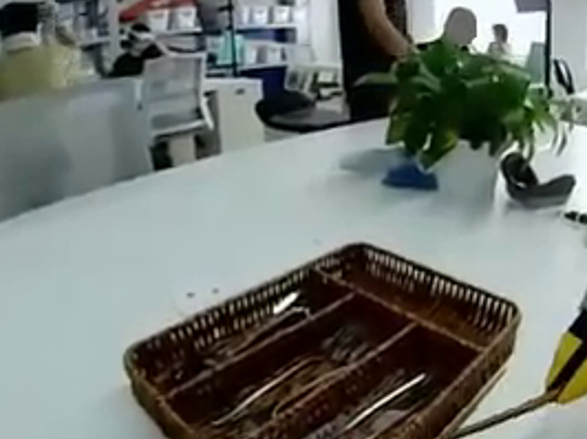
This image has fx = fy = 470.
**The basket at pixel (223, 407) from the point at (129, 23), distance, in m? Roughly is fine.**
That's roughly 4.73 m.

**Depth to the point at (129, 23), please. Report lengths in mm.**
Around 4268 mm.

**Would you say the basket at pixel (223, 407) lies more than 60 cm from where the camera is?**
No

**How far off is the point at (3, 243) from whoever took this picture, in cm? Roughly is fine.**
I'd estimate 78 cm.

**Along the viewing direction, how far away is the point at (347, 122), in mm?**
Estimated at 1895 mm.

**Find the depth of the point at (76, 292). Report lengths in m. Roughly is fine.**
0.62 m, roughly.

